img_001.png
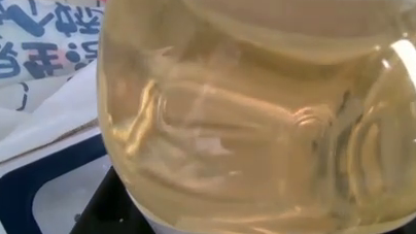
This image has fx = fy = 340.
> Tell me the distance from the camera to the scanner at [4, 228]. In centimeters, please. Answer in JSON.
{"answer_cm": 14.9}
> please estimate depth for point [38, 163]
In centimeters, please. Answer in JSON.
{"answer_cm": 16.1}
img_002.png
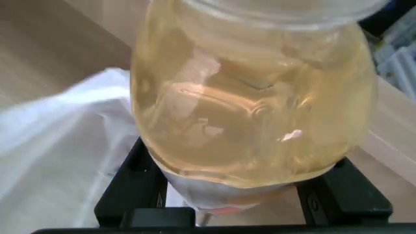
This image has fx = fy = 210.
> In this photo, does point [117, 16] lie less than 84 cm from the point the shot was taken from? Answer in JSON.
{"answer": true}
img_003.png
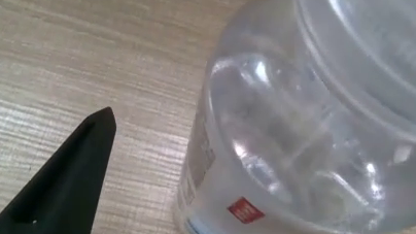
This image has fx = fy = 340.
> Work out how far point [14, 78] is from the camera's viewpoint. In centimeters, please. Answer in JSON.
{"answer_cm": 22.1}
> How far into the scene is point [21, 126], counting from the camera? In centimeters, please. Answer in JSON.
{"answer_cm": 21.0}
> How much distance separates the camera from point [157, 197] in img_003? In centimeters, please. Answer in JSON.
{"answer_cm": 20.7}
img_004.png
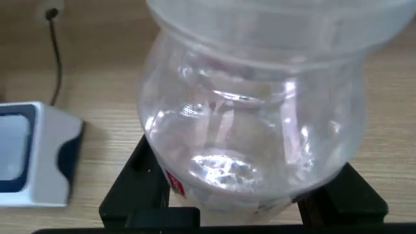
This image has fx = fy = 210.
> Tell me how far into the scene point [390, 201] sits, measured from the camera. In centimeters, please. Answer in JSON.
{"answer_cm": 21.9}
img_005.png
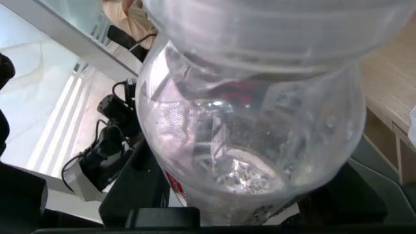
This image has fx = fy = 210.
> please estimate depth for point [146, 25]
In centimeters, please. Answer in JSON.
{"answer_cm": 185.7}
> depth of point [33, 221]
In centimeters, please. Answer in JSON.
{"answer_cm": 33.3}
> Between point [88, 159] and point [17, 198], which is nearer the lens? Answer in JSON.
{"answer": "point [17, 198]"}
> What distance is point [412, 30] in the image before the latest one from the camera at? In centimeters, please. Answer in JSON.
{"answer_cm": 28.1}
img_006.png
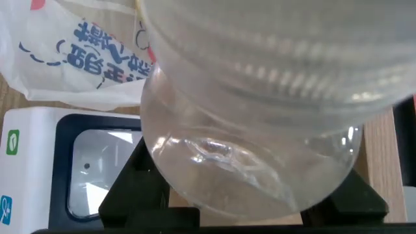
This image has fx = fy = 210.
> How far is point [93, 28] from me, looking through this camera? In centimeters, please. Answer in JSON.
{"answer_cm": 22.9}
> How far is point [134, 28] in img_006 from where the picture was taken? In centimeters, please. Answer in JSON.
{"answer_cm": 27.7}
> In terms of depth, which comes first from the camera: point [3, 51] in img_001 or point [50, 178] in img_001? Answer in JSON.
{"answer": "point [50, 178] in img_001"}
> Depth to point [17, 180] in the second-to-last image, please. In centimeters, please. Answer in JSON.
{"answer_cm": 33.0}
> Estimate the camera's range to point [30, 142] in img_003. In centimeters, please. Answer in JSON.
{"answer_cm": 20.8}
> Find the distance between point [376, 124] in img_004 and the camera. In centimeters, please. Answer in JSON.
{"answer_cm": 24.6}
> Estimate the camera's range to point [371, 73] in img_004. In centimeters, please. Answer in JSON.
{"answer_cm": 26.7}
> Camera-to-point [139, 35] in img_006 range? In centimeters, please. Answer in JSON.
{"answer_cm": 28.4}
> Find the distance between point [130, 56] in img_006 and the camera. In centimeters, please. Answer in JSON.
{"answer_cm": 26.6}
